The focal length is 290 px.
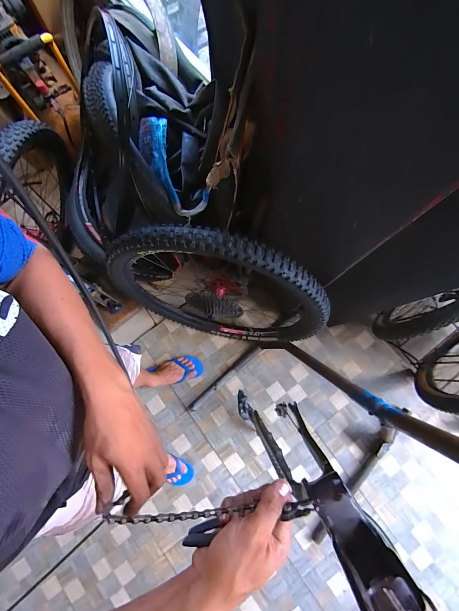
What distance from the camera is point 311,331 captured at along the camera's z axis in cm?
97.0

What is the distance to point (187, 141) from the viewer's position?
2.454 feet

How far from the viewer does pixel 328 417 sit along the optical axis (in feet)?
4.111

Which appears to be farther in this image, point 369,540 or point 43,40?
point 43,40

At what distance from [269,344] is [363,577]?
2.558 ft

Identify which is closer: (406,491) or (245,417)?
(245,417)

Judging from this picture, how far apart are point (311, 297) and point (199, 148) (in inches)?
19.40

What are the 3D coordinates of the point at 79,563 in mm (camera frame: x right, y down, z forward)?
(-591, 1017, 1131)

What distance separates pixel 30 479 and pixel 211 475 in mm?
1146

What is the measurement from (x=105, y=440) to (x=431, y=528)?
1.520m

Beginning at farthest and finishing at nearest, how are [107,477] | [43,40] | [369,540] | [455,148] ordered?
[43,40], [369,540], [455,148], [107,477]

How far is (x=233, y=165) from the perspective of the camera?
508 millimetres

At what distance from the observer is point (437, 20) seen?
325 millimetres

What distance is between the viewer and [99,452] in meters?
0.323

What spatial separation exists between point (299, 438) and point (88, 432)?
3.686 feet

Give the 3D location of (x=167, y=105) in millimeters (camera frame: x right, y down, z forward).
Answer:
(-157, -512, 734)

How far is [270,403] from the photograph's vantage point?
1.273 metres

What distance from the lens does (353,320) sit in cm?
133.0

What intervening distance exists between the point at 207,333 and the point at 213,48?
98.0cm

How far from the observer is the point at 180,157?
2.452 ft

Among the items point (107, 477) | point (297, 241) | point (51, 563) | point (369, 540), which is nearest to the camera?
point (107, 477)

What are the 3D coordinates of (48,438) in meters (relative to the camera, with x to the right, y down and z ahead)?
(-0.187, 0.138, 0.298)

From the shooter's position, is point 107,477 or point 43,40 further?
point 43,40
